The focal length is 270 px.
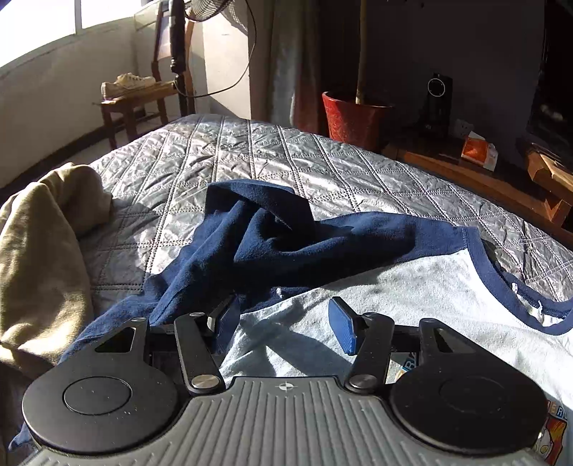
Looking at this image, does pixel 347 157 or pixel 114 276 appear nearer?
pixel 114 276

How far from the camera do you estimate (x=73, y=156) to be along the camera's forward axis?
60.27 inches

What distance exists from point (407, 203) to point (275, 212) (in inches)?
6.21

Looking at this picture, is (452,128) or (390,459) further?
(452,128)

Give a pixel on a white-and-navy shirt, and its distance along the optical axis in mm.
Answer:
(412, 286), 191 mm

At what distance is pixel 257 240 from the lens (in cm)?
18.6

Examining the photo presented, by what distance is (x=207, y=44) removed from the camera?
86.9 cm

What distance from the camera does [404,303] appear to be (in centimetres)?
17.9

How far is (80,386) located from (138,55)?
2.42 m

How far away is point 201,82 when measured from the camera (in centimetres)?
101.9

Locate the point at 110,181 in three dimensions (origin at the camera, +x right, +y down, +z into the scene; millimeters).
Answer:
(-258, -87, 325)

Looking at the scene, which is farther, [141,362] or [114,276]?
[114,276]

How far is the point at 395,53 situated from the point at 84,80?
2.12 metres

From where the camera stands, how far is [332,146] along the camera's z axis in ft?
1.20

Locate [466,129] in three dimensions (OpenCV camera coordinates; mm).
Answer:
(645, -399, 734)

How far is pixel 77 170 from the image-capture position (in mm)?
239

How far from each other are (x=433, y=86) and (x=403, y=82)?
116mm

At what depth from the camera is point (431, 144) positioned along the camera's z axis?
76.8 centimetres
